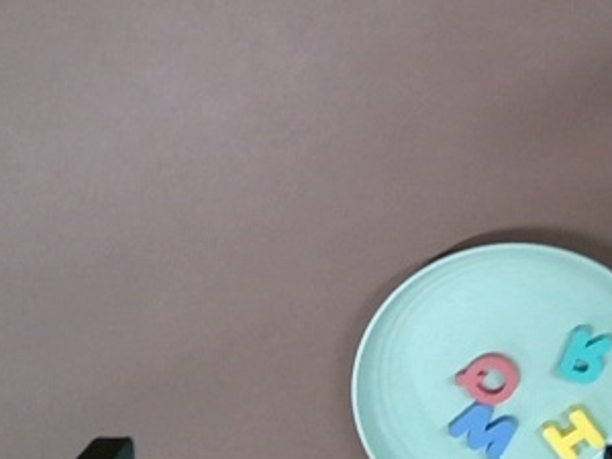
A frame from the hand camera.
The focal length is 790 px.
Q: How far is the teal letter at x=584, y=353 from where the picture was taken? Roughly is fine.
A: 48 cm.
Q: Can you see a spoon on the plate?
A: No, there is no spoon on the plate.
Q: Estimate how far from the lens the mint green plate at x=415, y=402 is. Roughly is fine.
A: 52 cm.
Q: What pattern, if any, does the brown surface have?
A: Plain, with no pattern
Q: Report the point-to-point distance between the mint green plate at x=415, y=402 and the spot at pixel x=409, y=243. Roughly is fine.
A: 11 cm.
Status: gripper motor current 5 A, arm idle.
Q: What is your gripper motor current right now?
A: My gripper motor current is 5 A.
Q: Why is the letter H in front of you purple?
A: The letter H is actually yellow, not purple.
